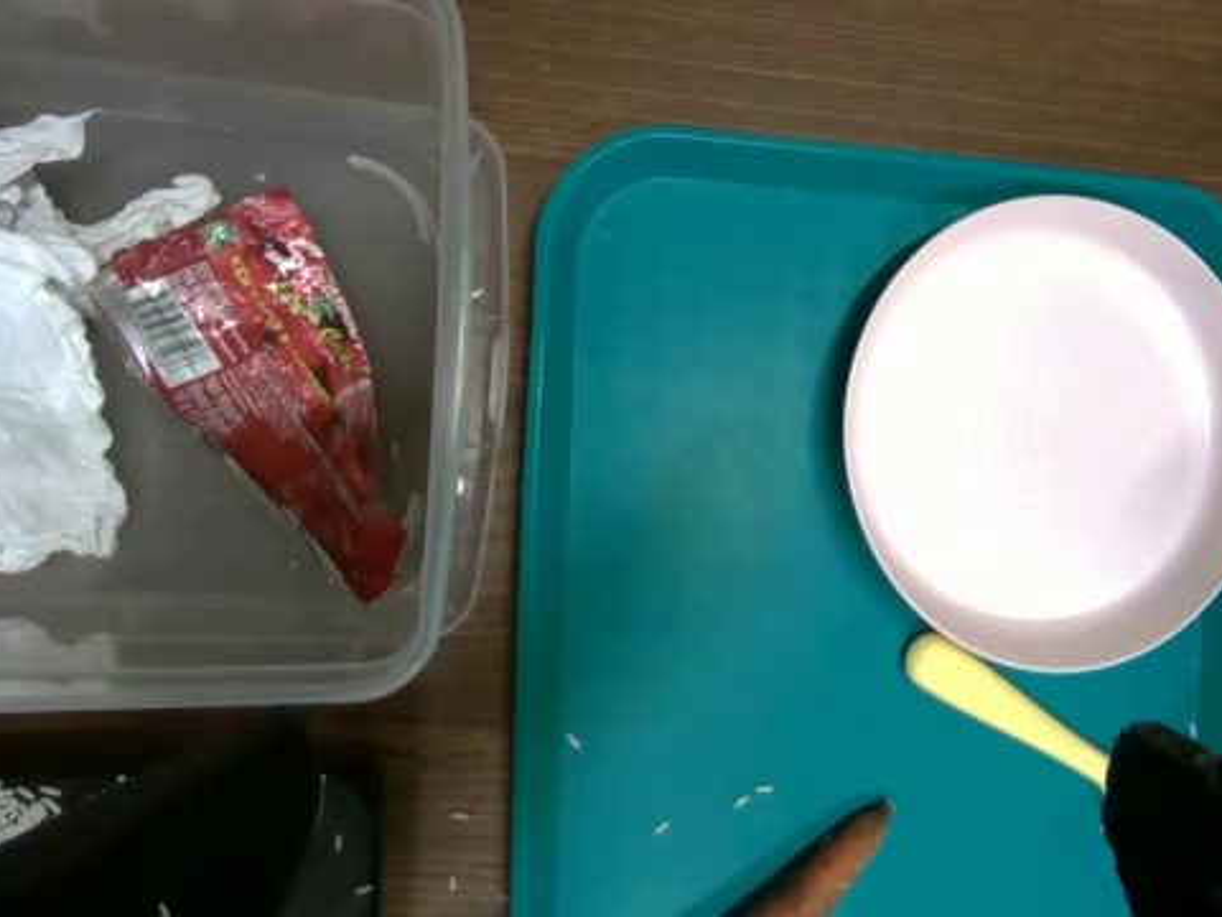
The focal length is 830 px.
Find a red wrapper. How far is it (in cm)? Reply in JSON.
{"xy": [222, 301], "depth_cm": 26.5}
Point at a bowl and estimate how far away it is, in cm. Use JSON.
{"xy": [1060, 436], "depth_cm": 34.3}
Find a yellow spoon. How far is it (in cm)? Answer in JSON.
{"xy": [948, 671], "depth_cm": 32.5}
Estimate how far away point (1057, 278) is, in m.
0.342
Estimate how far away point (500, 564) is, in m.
0.304
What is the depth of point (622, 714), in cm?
31.0
